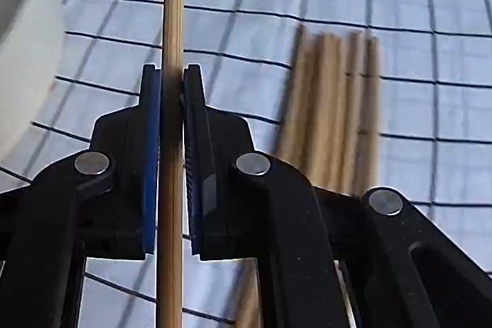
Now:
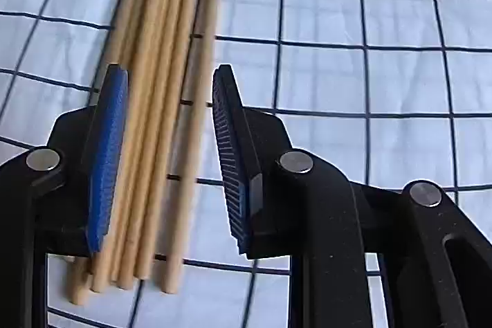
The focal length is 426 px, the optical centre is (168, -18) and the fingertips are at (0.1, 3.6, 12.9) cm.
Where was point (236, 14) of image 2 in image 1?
[391, 172]
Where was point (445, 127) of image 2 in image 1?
out of view
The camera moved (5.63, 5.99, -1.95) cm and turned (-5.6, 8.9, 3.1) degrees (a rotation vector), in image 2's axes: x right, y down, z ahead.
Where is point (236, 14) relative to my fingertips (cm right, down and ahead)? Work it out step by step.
In image 1: (391, 172)
Lens distortion: too large to triangulate
Estimated depth ≈ 23.5 cm
Right of the camera = (x − centre x) × depth / focal length = (236 − 168) × 23.5 / 426 = 3.8 cm
Down from the camera = (y − centre y) × depth / focal length = (14 − (-18)) × 23.5 / 426 = 1.8 cm
Offset = (right, down, depth) − fingertips = (3.8, 1.8, 23.5) − (0.1, 3.6, 12.9) = (3.7, -1.8, 10.6) cm
Between the fingers? no
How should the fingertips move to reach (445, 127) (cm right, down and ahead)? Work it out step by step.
In image 1: out of view, so can't triangulate
Estimated depth ≈ 17.0 cm
Right of the camera ≈ 13.8 cm
Down from the camera ≈ 7.2 cm
Offset = (right, down, depth) − fingertips = (13.8, 7.2, 17.0) − (0.1, 3.6, 12.9) = (13.7, 3.6, 4.1) cm
Between the fingers? no
